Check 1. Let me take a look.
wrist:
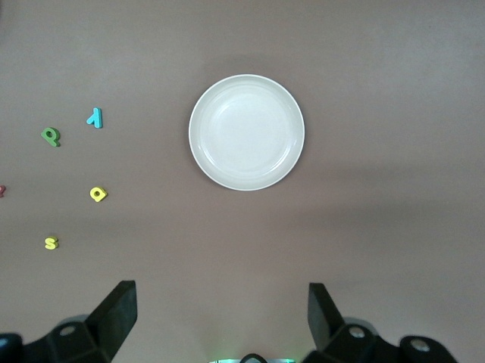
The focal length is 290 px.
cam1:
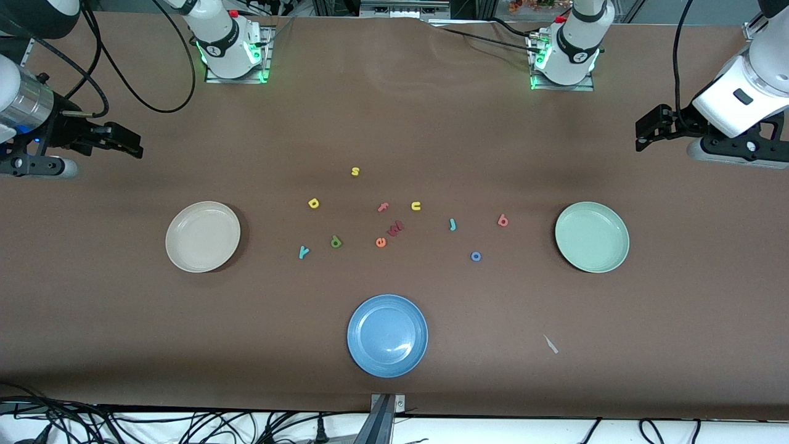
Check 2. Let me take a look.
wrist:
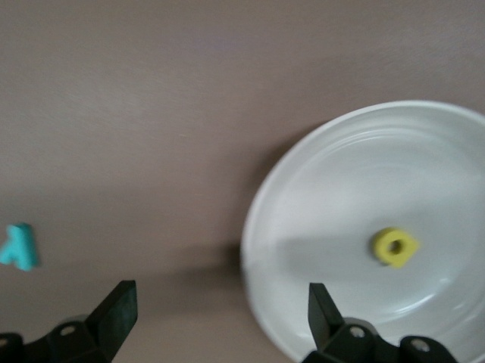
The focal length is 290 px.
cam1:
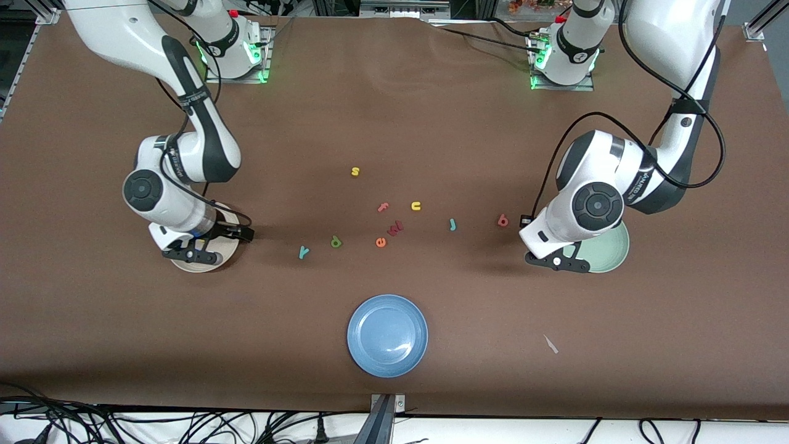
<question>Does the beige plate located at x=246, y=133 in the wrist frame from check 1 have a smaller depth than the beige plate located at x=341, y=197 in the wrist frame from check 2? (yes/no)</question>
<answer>no</answer>
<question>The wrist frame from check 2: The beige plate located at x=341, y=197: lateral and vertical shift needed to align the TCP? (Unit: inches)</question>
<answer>3.1 right and 1.8 up</answer>
